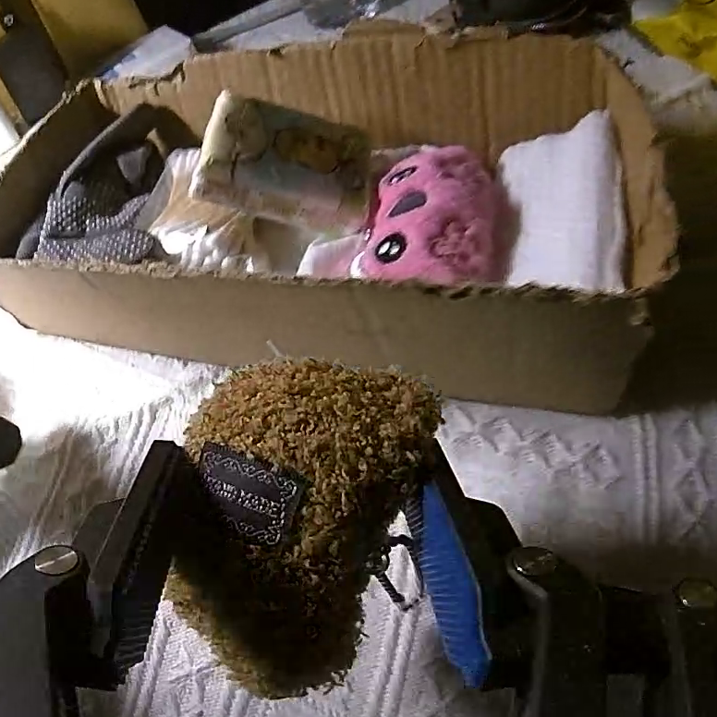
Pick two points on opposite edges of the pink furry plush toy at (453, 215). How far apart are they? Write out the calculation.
Real span ≈ 4.5 cm
Endpoints: (376, 212), (503, 217)
Span in pixels = √((503 − 376)² + (217 − 212)²) = 127 px
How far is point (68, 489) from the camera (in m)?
0.200
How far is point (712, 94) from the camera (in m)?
0.241
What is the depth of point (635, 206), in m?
0.152
